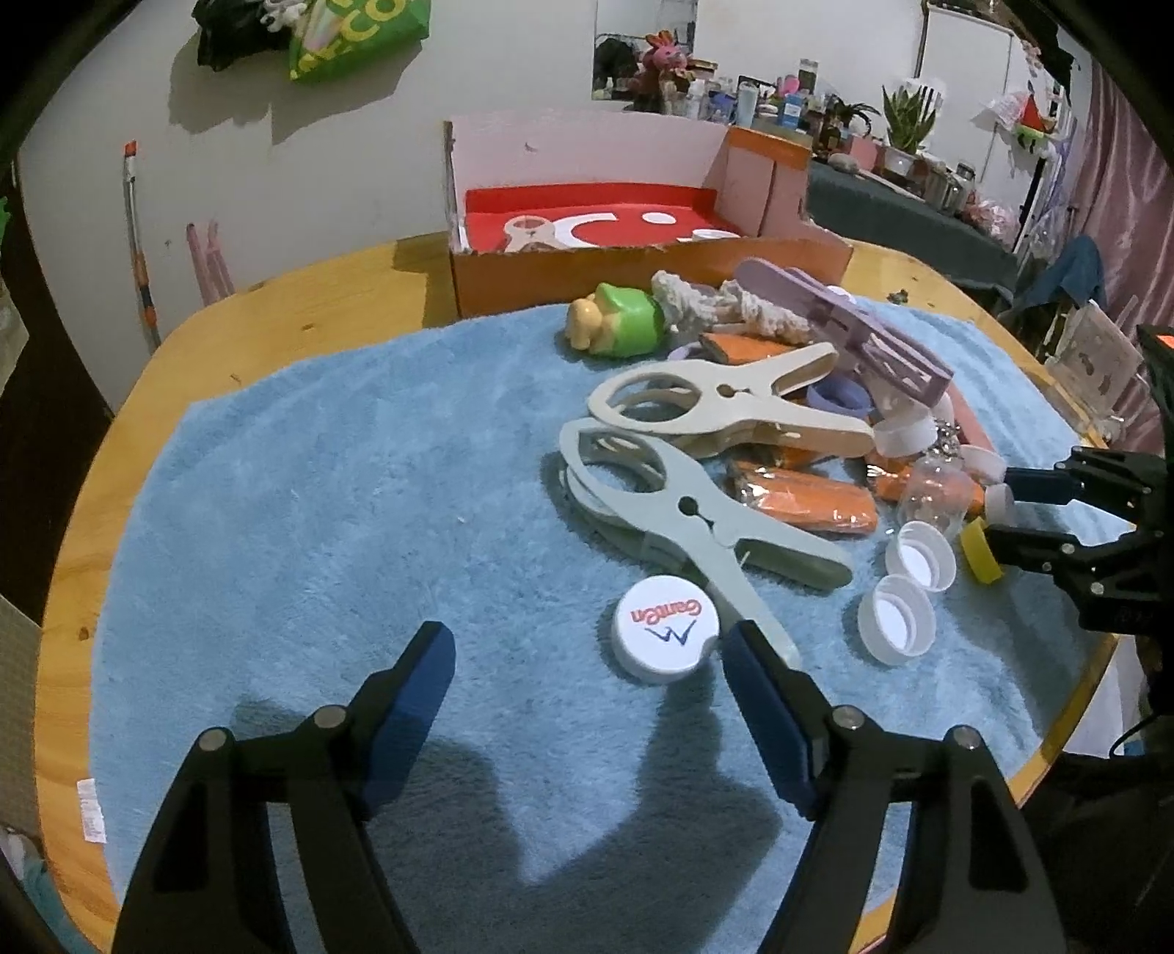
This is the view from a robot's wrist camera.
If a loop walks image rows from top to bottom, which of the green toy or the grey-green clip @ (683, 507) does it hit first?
The green toy.
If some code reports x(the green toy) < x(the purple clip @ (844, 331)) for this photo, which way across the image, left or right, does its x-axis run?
Right.
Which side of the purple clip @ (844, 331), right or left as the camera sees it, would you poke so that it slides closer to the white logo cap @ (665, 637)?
Right.
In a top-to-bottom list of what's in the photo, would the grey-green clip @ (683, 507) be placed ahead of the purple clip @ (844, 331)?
No.
